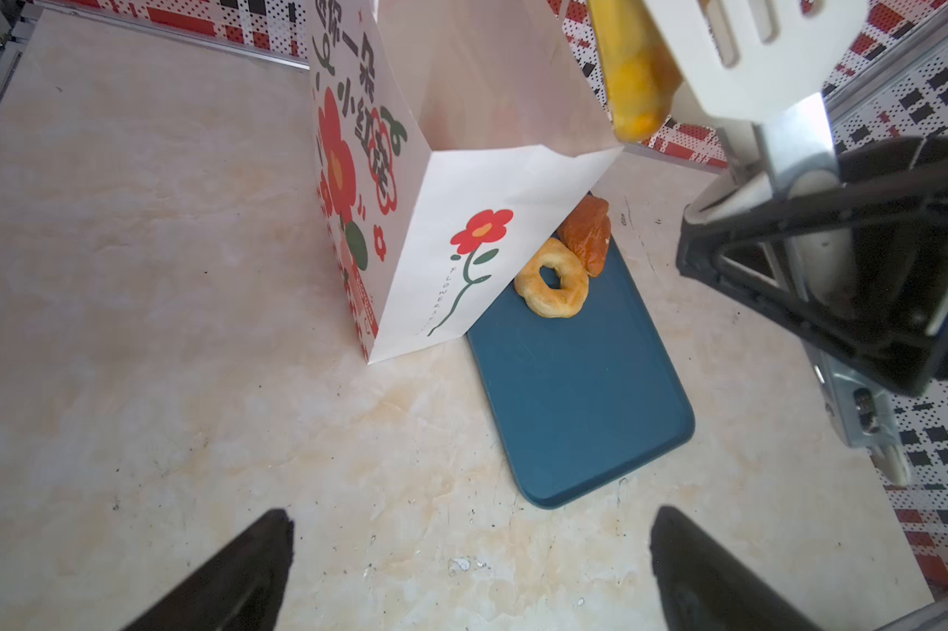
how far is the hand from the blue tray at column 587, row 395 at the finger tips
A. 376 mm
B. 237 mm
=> A. 376 mm
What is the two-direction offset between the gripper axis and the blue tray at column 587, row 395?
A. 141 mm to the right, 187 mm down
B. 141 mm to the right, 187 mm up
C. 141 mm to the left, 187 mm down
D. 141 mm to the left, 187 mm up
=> A. 141 mm to the right, 187 mm down
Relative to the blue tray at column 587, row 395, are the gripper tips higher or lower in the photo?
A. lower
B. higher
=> A. lower
